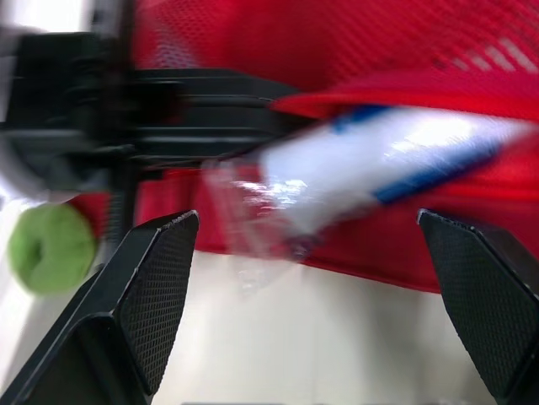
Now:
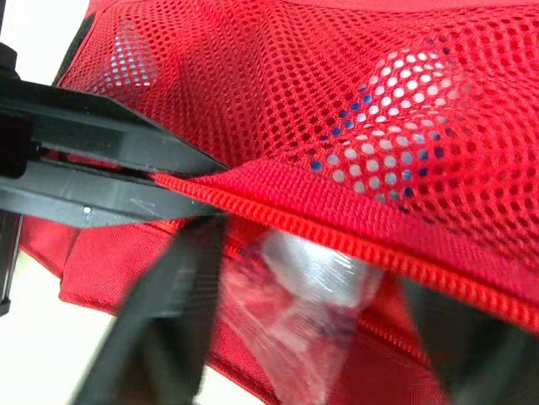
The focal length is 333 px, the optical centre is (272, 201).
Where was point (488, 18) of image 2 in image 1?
out of view
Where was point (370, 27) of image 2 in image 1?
out of view
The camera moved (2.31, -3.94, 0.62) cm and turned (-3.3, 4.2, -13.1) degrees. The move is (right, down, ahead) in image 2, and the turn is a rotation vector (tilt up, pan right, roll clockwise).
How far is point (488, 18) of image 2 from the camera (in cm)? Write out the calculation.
Match in image 1: out of view, so can't triangulate
Estimated depth ≈ 10.6 cm
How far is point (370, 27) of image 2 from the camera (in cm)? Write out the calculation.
Match in image 1: out of view, so can't triangulate
Estimated depth ≈ 12.0 cm
